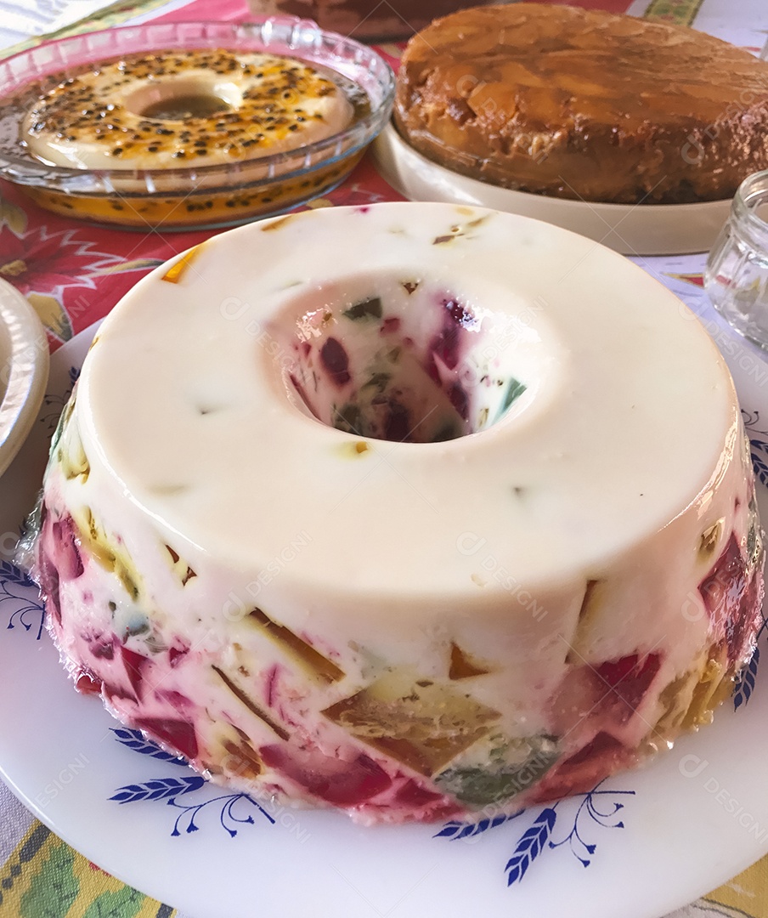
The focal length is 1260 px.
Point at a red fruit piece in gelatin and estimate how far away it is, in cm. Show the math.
Position in the image: (329, 775)
Edge pixels: (260, 754), (386, 790)
Size in pixels = √((386 − 260)² + (790 − 754)²) = 131 px
Real size ≈ 3.8 cm
Distance = focal length × real size ÷ size in pixels = 1260 × 3.8 ÷ 131 = 36.5 cm
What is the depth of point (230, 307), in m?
0.421
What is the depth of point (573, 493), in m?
0.362
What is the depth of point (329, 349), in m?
0.433
